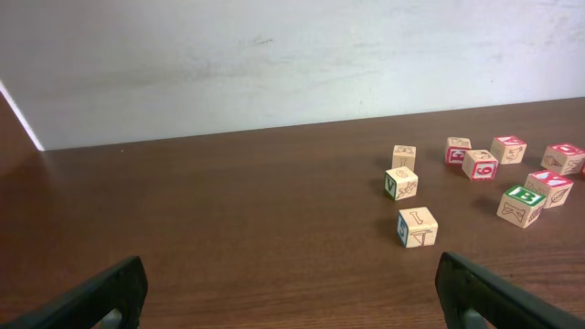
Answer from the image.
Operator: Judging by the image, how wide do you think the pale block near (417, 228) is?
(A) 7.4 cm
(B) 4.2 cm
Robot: (B)
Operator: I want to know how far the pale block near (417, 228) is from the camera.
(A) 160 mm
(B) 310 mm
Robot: (B)
